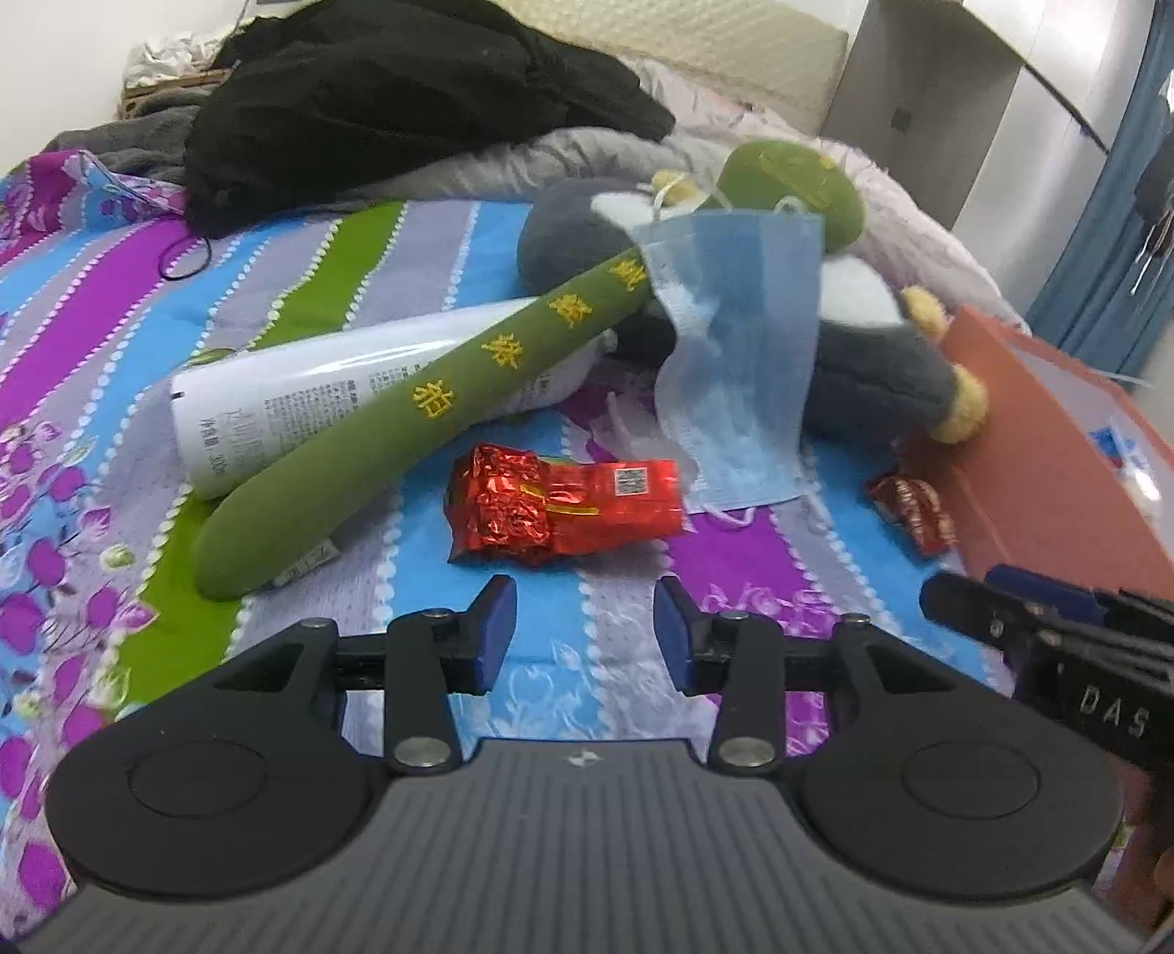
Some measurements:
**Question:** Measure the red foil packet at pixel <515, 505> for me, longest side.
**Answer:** 10.3 centimeters

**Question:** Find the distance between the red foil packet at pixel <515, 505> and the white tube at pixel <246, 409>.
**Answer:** 12.0 centimeters

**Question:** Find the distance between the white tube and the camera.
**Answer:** 19.1 centimeters

